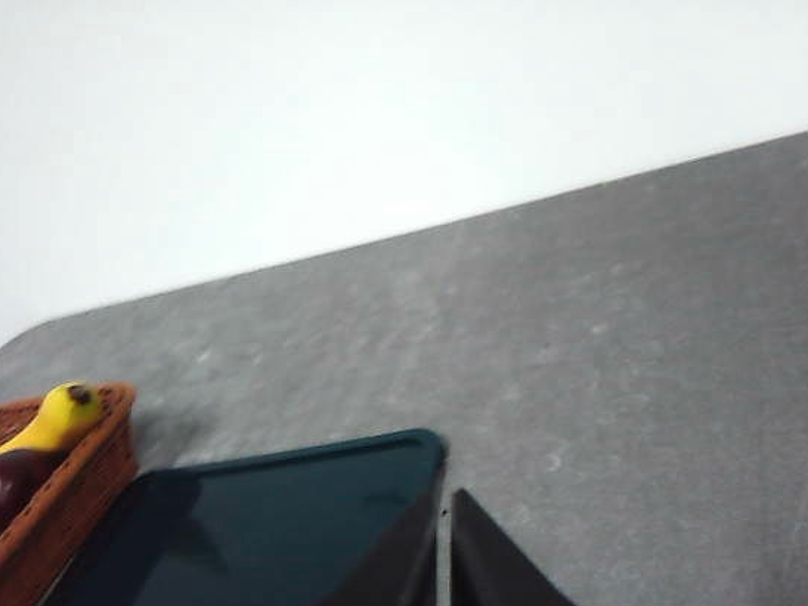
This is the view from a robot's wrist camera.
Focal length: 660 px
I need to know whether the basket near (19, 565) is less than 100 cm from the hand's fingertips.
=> Yes
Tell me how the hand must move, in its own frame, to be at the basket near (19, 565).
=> Left: 27.6 cm, down: 21.7 cm and forward: 25.5 cm
